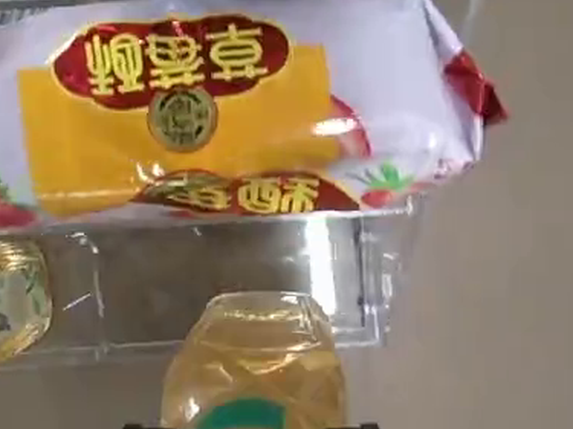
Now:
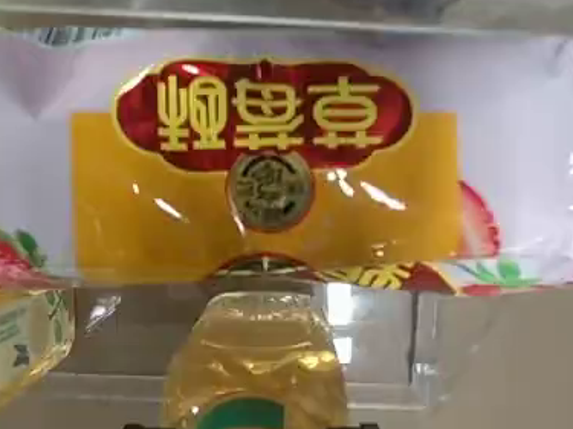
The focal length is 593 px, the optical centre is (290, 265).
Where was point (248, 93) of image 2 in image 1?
[157, 44]
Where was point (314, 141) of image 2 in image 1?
[212, 76]
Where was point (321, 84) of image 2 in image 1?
[215, 32]
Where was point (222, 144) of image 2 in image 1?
[141, 86]
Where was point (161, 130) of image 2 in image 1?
[91, 79]
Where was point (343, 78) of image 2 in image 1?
[232, 26]
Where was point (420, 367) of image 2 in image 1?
[369, 307]
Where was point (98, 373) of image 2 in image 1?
[78, 346]
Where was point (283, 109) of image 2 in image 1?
[186, 54]
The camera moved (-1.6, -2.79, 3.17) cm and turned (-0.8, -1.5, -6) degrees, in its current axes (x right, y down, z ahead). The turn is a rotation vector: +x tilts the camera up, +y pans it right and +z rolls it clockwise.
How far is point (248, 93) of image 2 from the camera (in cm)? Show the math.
Match in image 1: (157, 44)
Lens distortion: small
Corrected for the turn = (157, 44) rotated by (0.8, 1.5, 6) degrees = (197, 24)
Shift in y = 24 - 93 = -69 px
Pixels from centre = 24 - 265 = -241 px
Depth = (focal length · move down - pixels from centre · move ahead) / shift = (593 · (-2.79) - (-241) · 3.17) / (-69) = (-1654.47 - (-763.97)) / (-69) = -890.5 / (-69) = 12.9 cm
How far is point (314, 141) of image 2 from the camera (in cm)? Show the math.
Match in image 1: (212, 76)
Lens distortion: small
Corrected for the turn = (212, 76) rotated by (0.8, 1.5, 6) degrees = (248, 61)
Shift in y = 61 - 141 = -80 px
Pixels from centre = 61 - 265 = -204 px
Depth = (focal length · move down - pixels from centre · move ahead) / shift = (593 · (-2.79) - (-204) · 3.17) / (-80) = (-1654.47 - (-646.68)) / (-80) = -1007.79 / (-80) = 12.6 cm
